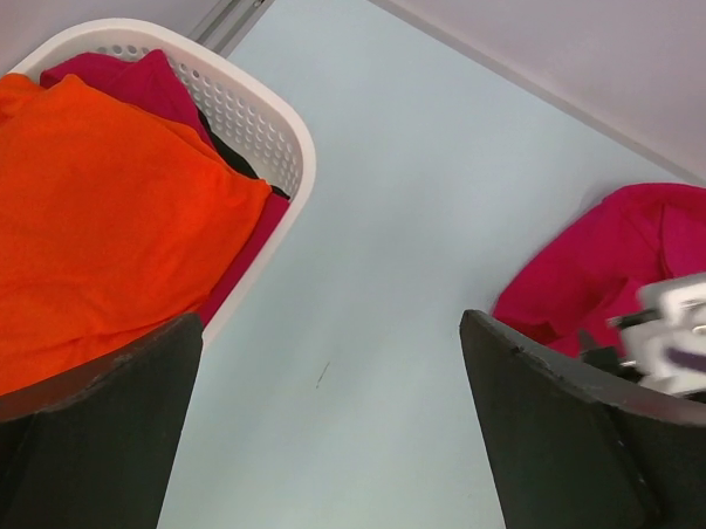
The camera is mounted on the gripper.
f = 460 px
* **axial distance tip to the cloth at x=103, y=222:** 14 cm.
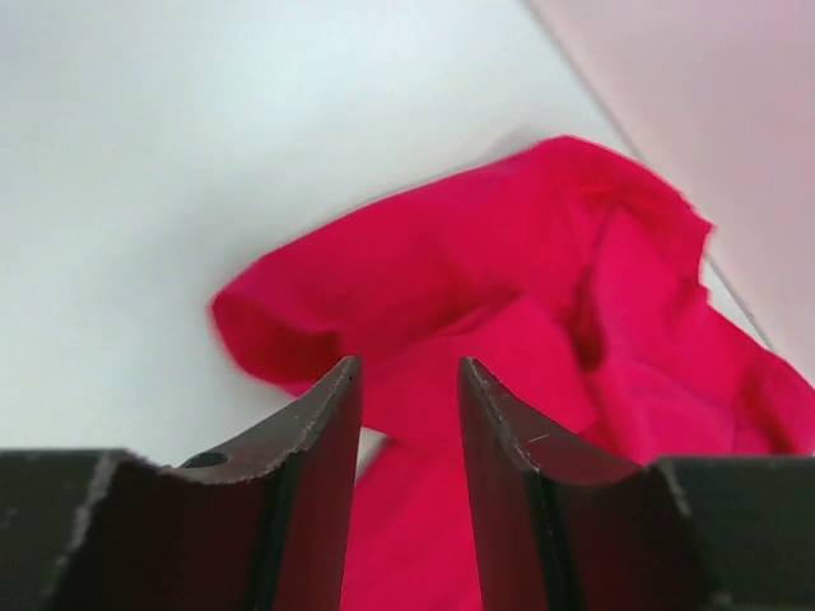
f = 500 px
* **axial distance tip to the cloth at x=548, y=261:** 11 cm.
